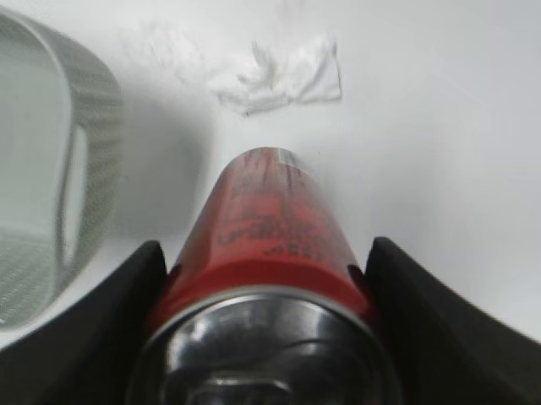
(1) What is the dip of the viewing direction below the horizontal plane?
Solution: 78°
